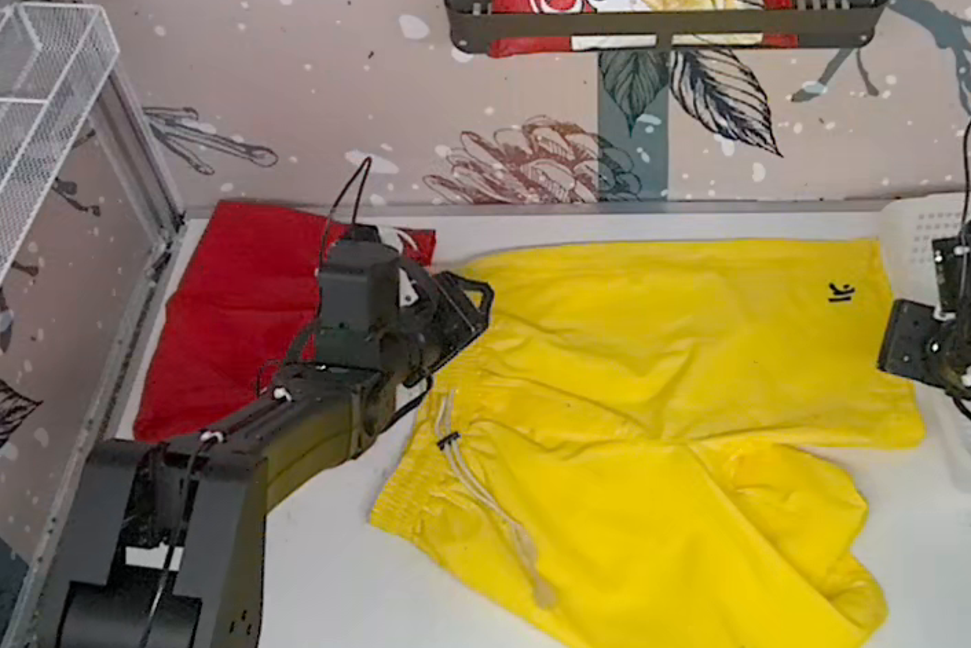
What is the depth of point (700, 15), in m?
0.913
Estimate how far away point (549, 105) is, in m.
1.197
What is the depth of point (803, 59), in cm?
115.8
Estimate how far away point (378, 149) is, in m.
1.237
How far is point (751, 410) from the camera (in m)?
1.031
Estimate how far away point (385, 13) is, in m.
1.099
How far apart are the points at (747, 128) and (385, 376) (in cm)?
63.1
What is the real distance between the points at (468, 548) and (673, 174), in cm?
56.3
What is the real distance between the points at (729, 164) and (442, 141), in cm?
35.9
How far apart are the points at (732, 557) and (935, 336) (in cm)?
27.2
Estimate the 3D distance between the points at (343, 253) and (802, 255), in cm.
60.4
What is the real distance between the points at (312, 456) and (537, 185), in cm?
67.0
